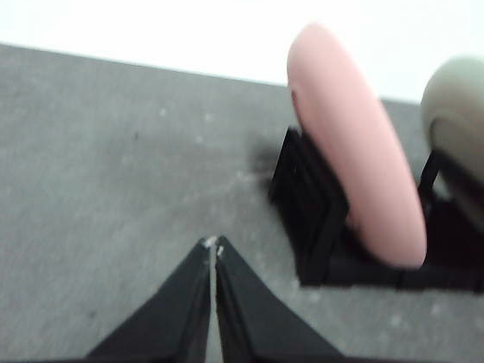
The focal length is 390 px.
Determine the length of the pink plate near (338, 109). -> 0.182 metres
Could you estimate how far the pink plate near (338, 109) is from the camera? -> 0.246 metres
